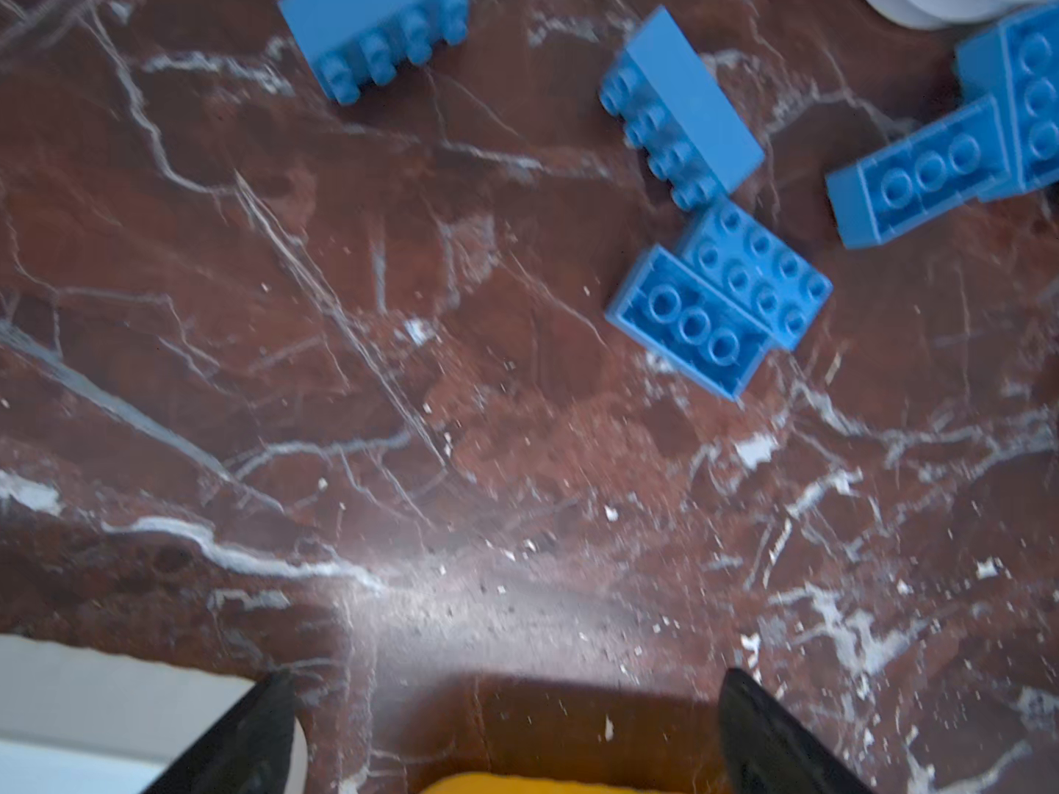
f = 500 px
distance camera the blue lego at pixel (675, 315)
Tell me briefly.
=> 20.7cm from the camera.
Estimate the distance from the camera to the studs-up blue brick at pixel (738, 257). Tell me briefly.
=> The depth is 20.9cm.
Width across the studs-up blue brick at pixel (738, 257), please. Tell me briefly.
=> 3.2cm
Give me the longest visible dimension of the blue lego at pixel (675, 315). Tell me briefly.
=> I'd put the blue lego at pixel (675, 315) at 6.8cm.
What does the studs-up blue brick at pixel (738, 257) measure lengthwise? Tell me briefly.
=> It's 6.8cm long.
